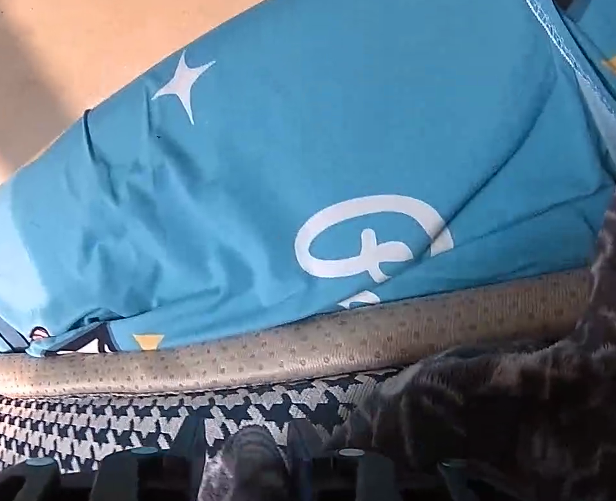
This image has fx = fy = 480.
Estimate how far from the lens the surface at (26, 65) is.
Approx. 64.7 cm

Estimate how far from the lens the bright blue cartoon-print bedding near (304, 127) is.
Approx. 22.7 cm

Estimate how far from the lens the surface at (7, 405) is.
Approx. 37.2 cm

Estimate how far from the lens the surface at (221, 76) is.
Approx. 24.1 cm

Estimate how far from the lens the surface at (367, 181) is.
Approx. 22.1 cm

